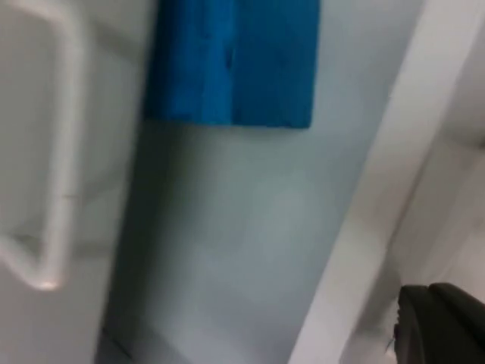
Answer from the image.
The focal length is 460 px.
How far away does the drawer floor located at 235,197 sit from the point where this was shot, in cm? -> 21.4 centimeters
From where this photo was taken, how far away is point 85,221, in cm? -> 14.3 centimeters
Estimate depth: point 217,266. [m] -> 0.224 meters
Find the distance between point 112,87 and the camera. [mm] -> 129 millimeters
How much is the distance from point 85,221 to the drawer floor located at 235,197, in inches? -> 3.3 inches
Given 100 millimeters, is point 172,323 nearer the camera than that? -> no
